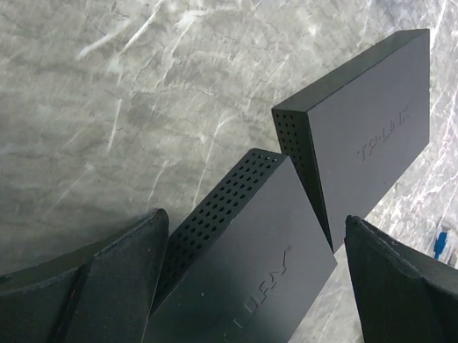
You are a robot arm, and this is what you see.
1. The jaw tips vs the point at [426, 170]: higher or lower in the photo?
lower
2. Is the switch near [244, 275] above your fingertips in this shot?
no
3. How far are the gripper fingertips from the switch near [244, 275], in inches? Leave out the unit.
1.1
